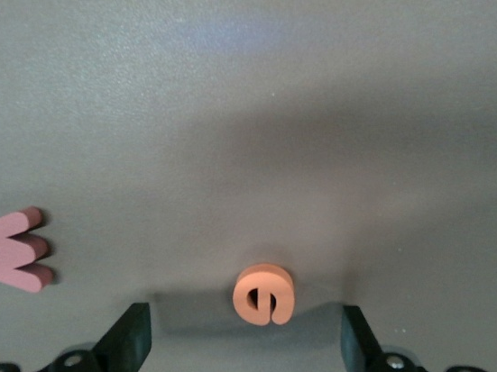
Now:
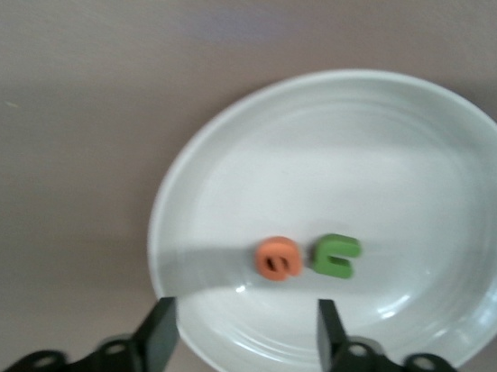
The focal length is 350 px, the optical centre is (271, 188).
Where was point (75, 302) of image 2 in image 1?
[448, 176]
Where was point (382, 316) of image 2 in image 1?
out of view
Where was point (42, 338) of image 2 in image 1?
[389, 262]
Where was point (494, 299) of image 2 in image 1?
out of view
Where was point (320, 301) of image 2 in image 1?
on the gripper
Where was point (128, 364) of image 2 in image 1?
on the gripper
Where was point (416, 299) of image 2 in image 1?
out of view
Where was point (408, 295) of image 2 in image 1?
out of view
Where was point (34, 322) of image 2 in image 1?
[378, 235]
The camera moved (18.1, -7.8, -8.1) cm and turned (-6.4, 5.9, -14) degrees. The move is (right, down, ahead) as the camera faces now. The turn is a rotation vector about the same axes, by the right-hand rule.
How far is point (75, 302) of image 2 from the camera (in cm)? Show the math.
In image 1: (448, 176)
Lens distortion: small
Without the rotation = (448, 176) rotated by (6.4, -5.9, 14) degrees = (408, 176)
Disparity in x = 408 - 75 = 333 px
Pixels from centre = 408 - 271 = 137 px
Depth = (focal length * move right - pixels from centre * move ahead) / disparity = (350 * 18.1 - 137 * (-8.1)) / 333 = (6335 - (-1109.7)) / 333 = 7444.7 / 333 = 22.4 cm
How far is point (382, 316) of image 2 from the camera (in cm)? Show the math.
In image 1: out of view, so can't triangulate
Depth by eye: about 21.5 cm
